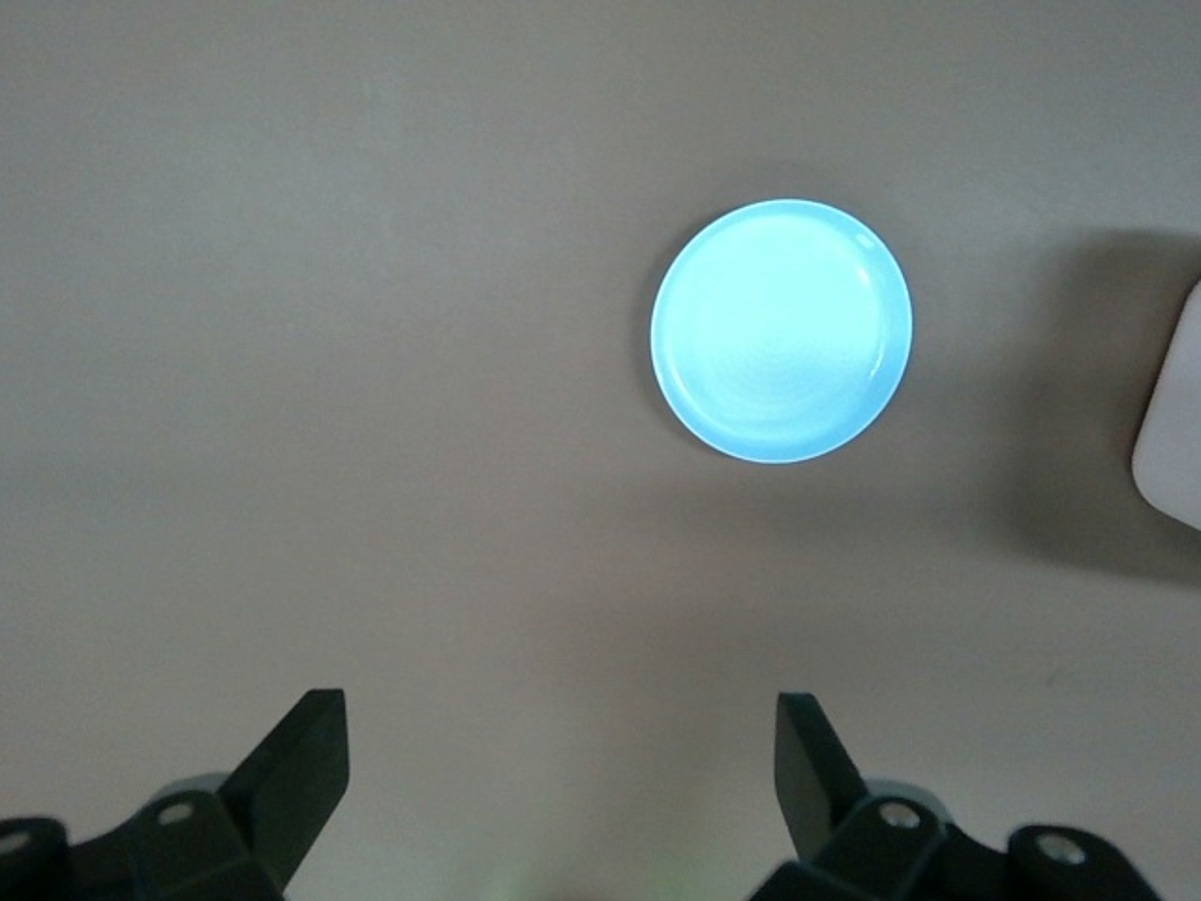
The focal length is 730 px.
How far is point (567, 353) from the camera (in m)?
0.540
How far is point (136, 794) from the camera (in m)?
0.626
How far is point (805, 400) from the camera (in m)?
0.541
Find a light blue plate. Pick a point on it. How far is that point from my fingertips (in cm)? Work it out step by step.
Where the fingertips would meet: at (560, 733), depth ≈ 16.4 cm
Light blue plate: at (781, 323), depth ≈ 53.1 cm
Ahead = object depth − fingertip depth = 53.1 − 16.4 = 36.7 cm
Right of the fingertips ≈ 13.8 cm
Down from the fingertips ≈ -16.1 cm
Total distance = √(ahead² + right² + down²) = √(36.7² + 13.8² + (-16.1)²) = 42.4 cm
